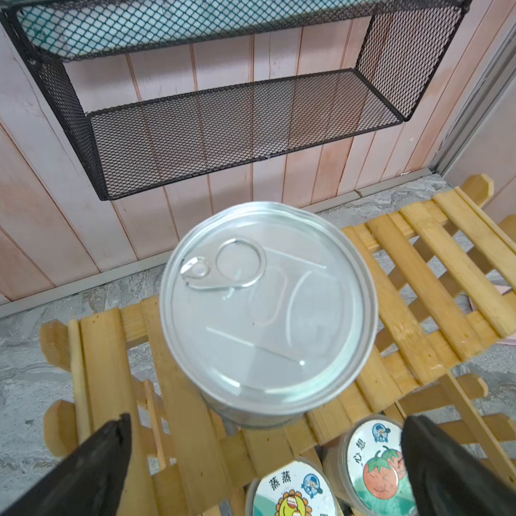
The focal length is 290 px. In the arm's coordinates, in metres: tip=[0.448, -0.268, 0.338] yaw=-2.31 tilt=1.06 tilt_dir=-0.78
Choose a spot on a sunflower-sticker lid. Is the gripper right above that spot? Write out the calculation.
Sunflower-sticker lid: pixel (294, 491)
Going straight down, the gripper lands at: (260, 439)
Offset right in the picture ≈ 0.040 m
Offset up in the picture ≈ -0.027 m
Picture right, in the arm's axes = (cos(yaw), sin(yaw)) = (cos(-2.31), sin(-2.31)) = (-0.674, -0.739)
Picture up, in the arm's axes = (-sin(yaw), cos(yaw)) = (0.739, -0.674)
Move = offset right * picture right + offset up * picture up = 0.040 * (-0.674, -0.739) + (-0.027) * (0.739, -0.674) = (-0.047, -0.011) m
Goal = tip + move = (0.448, -0.268) + (-0.047, -0.011) = (0.401, -0.279) m
Length of the move = sqrt((-0.047)^2 + (-0.011)^2) = 0.048 m
Lined up (within 0.02 m)? 0.048 >= 0.02, so no
